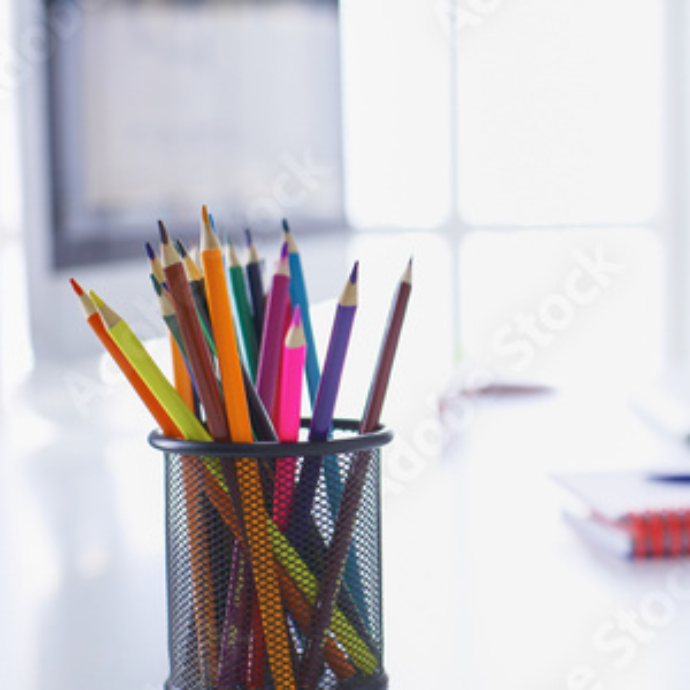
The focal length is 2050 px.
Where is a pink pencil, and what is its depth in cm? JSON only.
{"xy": [288, 415], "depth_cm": 73.1}
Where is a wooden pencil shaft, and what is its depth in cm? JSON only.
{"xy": [196, 350], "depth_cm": 70.1}
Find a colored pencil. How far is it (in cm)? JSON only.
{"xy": [231, 497], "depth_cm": 72.6}
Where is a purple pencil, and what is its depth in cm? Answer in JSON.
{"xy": [325, 417], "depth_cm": 73.4}
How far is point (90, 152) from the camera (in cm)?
144.9
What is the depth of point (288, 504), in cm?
72.9
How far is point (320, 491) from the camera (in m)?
0.74
